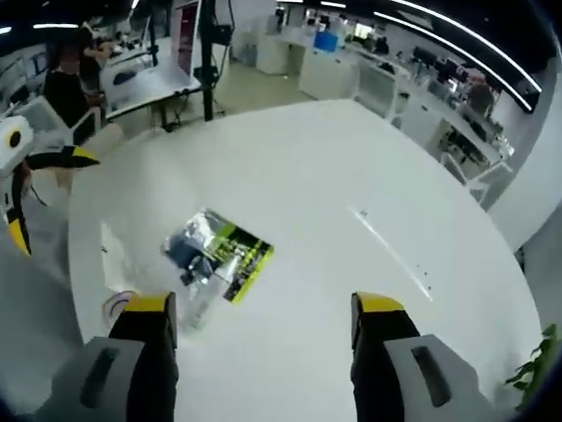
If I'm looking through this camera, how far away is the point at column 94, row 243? ~28.3 cm
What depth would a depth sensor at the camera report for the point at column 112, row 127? ~88.9 cm
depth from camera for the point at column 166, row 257 ~30.6 cm
